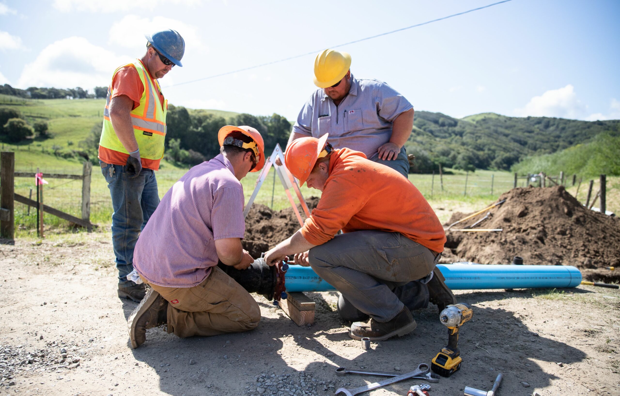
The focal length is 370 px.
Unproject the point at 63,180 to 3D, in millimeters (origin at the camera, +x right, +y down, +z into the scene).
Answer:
(-16092, -1129, 24047)

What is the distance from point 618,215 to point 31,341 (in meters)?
14.8

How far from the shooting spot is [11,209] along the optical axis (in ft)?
19.2

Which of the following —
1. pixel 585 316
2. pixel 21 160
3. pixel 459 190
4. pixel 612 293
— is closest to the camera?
pixel 585 316

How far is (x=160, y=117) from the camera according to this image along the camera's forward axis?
11.8 feet

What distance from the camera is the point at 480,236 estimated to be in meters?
6.45

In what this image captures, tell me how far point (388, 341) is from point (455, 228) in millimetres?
5520

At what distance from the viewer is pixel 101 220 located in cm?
780

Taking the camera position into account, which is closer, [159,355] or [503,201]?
[159,355]

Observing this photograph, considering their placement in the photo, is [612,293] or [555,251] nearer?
[612,293]

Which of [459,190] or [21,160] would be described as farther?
[21,160]

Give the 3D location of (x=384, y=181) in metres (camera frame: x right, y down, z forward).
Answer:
(0.52, -0.12, 2.57)

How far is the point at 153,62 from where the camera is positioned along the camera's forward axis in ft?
11.5

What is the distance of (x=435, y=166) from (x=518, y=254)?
5773 cm

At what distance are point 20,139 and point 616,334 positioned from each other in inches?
2571

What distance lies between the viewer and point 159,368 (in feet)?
7.94

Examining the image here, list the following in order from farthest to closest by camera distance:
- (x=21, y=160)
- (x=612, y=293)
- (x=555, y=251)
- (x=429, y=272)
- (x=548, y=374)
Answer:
(x=21, y=160) → (x=555, y=251) → (x=612, y=293) → (x=429, y=272) → (x=548, y=374)

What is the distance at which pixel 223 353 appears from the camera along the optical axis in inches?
104

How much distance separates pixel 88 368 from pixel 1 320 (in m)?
1.24

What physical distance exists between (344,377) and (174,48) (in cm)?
314

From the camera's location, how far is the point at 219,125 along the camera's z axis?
5297 cm

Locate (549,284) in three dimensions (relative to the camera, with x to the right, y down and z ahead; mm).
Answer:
(2646, 950, 4070)

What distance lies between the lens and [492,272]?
382 centimetres
